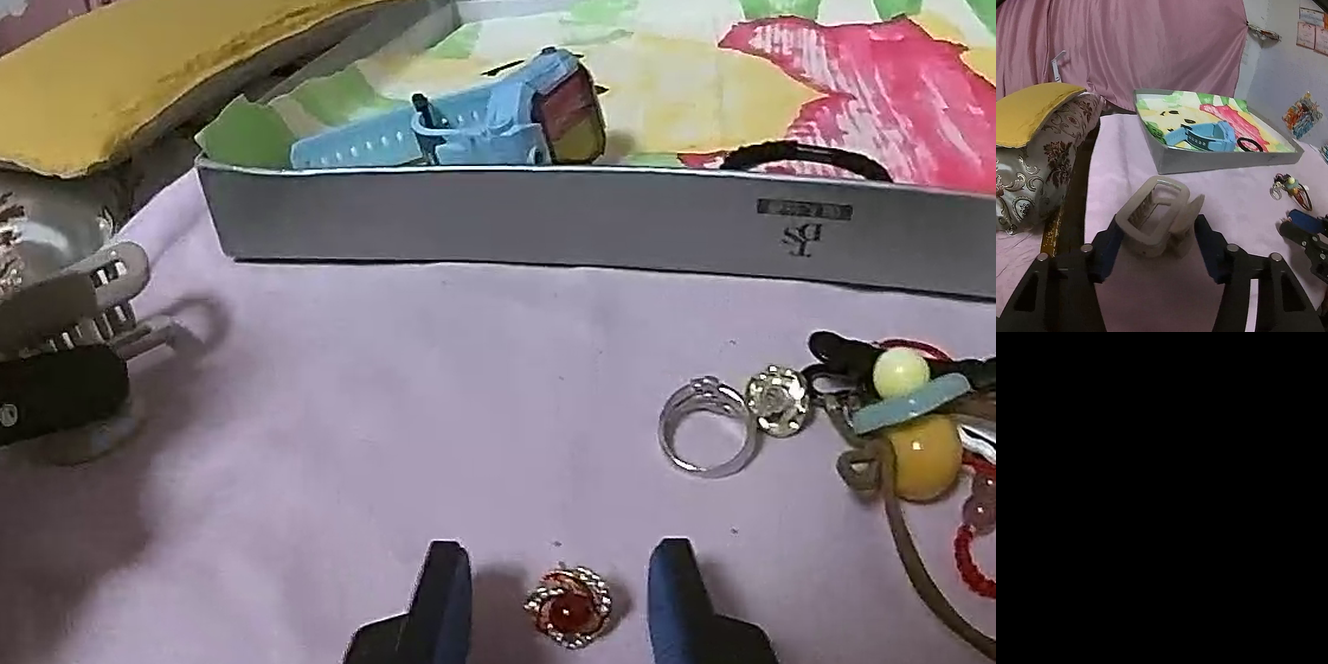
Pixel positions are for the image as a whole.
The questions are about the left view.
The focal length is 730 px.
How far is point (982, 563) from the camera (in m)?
0.121
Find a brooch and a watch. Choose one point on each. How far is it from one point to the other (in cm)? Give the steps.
Brooch: at (572, 606), depth ≈ 12.1 cm
Watch: at (474, 128), depth ≈ 19.5 cm
Difference across the image ≈ 11.2 cm
Depth difference = 19.5 - 12.1 = 7.4 cm
Distance = √(difference across the image² + depth difference²) = √(11.2² + 7.4²) = 13.4 cm
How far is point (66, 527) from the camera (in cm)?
14.6
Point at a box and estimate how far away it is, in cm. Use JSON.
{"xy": [736, 250], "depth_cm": 18.2}
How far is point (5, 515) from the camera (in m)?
0.149
